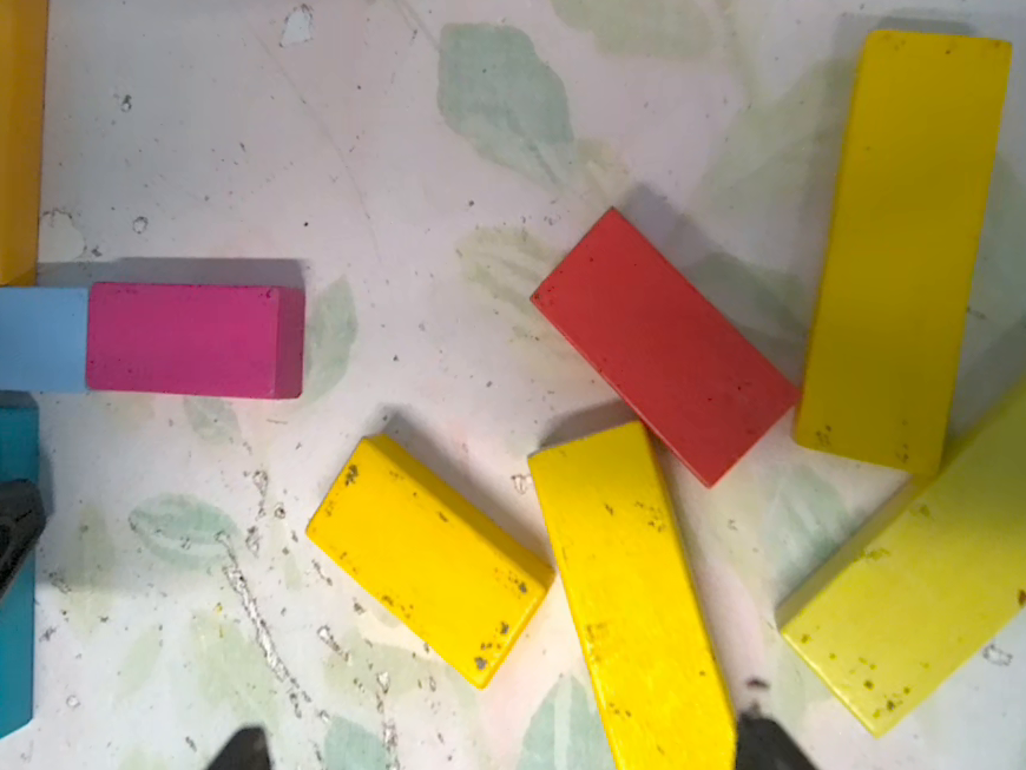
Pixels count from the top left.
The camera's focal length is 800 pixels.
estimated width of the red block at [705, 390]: 2.9 centimetres
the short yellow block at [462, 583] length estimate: 5.8 centimetres
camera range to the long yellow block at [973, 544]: 17.0 centimetres
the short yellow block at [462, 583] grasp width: 3.2 centimetres
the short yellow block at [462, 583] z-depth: 19.8 centimetres
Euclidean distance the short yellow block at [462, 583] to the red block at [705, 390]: 7.4 centimetres
